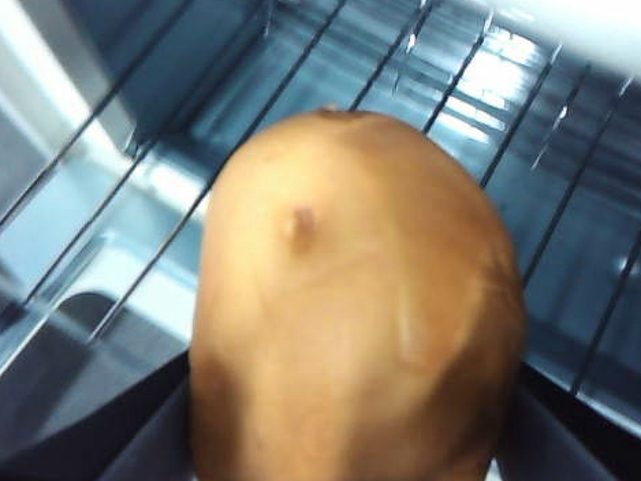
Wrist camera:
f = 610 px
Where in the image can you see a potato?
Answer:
[353, 331]
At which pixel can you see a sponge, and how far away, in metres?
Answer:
I can't spot any sponge.
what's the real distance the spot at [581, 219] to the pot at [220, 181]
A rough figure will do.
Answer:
I can't tell, because I don't see any pot.
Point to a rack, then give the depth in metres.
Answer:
[622, 275], 0.24 m
